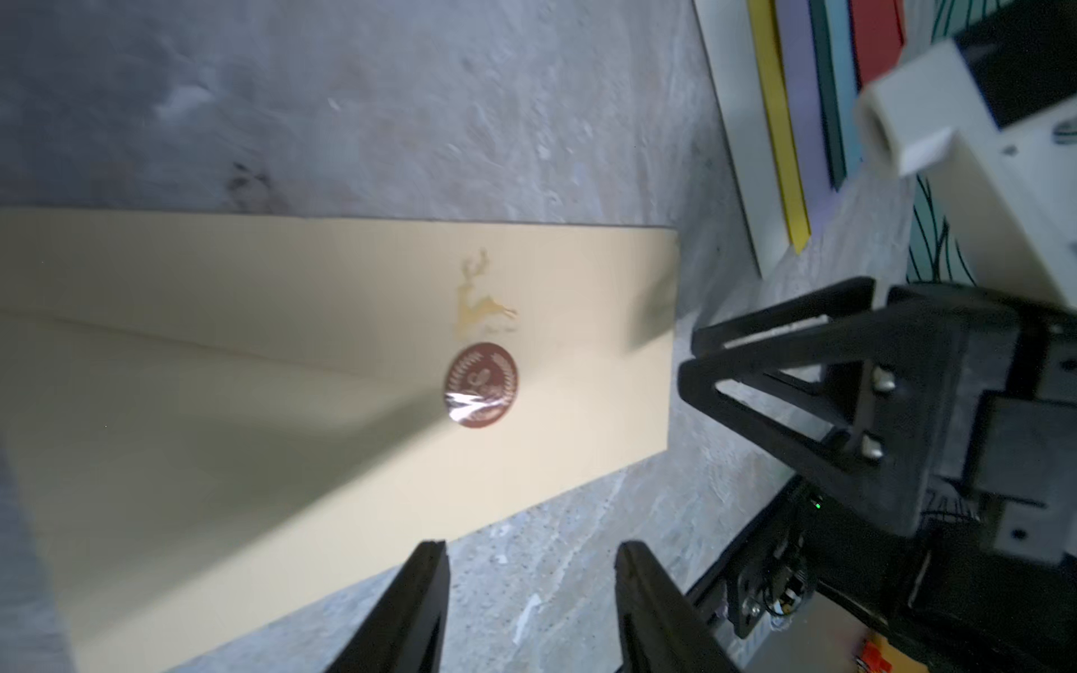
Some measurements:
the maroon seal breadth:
0.029 m
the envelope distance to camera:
0.106 m
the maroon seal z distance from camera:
0.141 m
